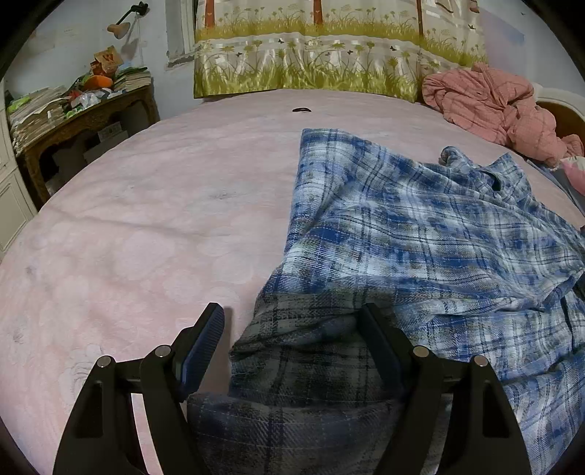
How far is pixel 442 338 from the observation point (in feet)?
0.326

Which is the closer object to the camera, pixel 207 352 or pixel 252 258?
pixel 207 352

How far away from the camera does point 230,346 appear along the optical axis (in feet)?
0.365

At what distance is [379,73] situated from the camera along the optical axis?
800mm

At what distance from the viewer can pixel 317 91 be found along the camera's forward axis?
83.1cm

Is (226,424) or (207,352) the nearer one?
(226,424)

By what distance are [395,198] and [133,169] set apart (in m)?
0.428

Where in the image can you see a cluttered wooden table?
(73, 113)

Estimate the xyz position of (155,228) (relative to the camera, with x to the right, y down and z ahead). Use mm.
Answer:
(-131, -17, 188)

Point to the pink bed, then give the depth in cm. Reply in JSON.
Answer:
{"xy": [146, 219], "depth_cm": 20.1}

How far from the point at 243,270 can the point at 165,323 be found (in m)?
0.065

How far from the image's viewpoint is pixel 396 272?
13.6 centimetres

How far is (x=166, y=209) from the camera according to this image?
0.212 m

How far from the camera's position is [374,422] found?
0.214 ft

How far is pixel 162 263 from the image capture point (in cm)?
15.5

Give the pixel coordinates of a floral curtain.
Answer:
[311,48]

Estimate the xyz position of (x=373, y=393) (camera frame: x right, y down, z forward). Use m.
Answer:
(0.039, 0.072, 0.087)

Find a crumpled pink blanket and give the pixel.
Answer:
(494, 106)

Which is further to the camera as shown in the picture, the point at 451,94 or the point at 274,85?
the point at 274,85

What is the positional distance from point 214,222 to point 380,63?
1140 millimetres

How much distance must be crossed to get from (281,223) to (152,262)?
4.41 inches
